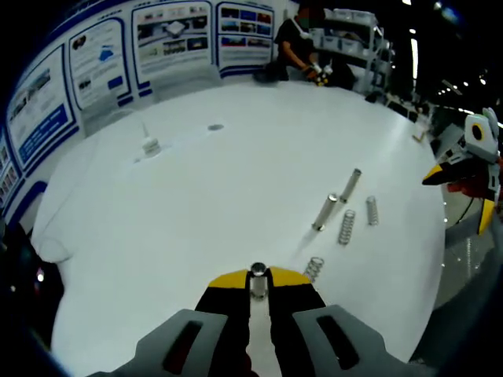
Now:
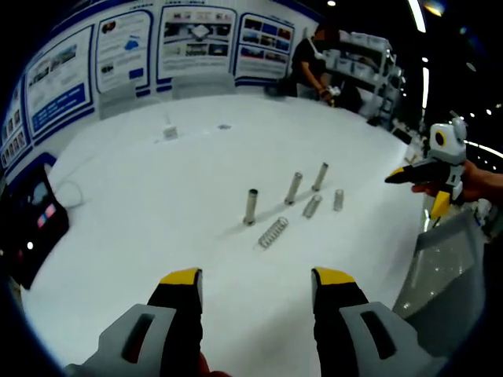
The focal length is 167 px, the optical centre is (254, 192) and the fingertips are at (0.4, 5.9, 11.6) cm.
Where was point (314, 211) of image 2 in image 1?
[350, 233]
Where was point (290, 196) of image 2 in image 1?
[320, 221]
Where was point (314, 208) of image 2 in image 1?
[350, 229]
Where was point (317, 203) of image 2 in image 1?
[351, 220]
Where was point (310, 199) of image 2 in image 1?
[343, 217]
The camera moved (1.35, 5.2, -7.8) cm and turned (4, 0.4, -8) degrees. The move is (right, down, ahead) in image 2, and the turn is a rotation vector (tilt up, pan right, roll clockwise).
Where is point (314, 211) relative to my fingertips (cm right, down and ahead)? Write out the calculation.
In image 1: (350, 233)
Lens distortion: too large to triangulate
Depth ~ 26.0 cm
Right of the camera ~ 9.9 cm
Down from the camera ~ 3.1 cm
From the fingertips = (right, down, depth) - fingertips = (9.9, 3.1, 26.0) - (0.4, 5.9, 11.6) = (9.5, -2.8, 14.4) cm
Between the fingers? no
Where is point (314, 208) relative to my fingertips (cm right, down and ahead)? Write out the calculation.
In image 1: (350, 229)
Lens distortion: too large to triangulate
Depth ~ 26.3 cm
Right of the camera ~ 10.0 cm
Down from the camera ~ 2.7 cm
From the fingertips = (right, down, depth) - fingertips = (10.0, 2.7, 26.3) - (0.4, 5.9, 11.6) = (9.6, -3.2, 14.7) cm
Between the fingers? no
